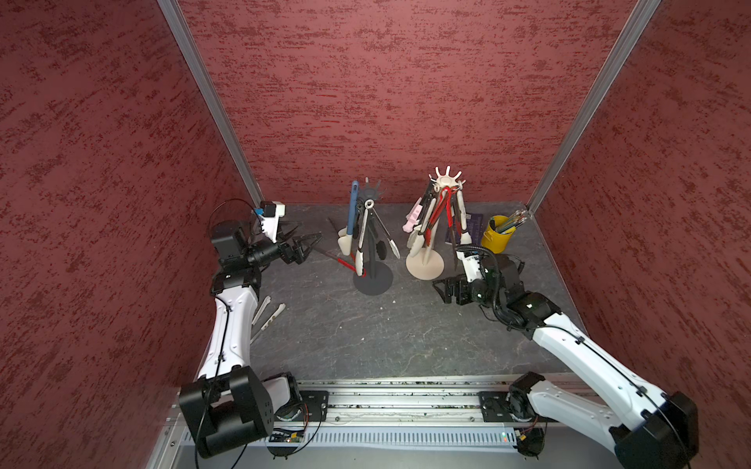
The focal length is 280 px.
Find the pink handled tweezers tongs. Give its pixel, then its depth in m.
(412, 219), 0.800 m
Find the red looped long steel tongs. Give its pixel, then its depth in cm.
(451, 191), 72.2 cm
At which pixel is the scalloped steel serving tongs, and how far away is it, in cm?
(416, 238), 82.2 cm
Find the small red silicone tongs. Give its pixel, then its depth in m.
(448, 190), 0.705 m
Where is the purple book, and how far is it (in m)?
(475, 223), 1.160 m
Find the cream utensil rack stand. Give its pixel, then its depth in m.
(424, 264), 1.038 m
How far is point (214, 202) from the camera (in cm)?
93.6
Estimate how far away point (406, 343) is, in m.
0.87
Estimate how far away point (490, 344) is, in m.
0.86
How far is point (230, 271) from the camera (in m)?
0.60
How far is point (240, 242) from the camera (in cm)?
60.2
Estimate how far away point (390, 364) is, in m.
0.83
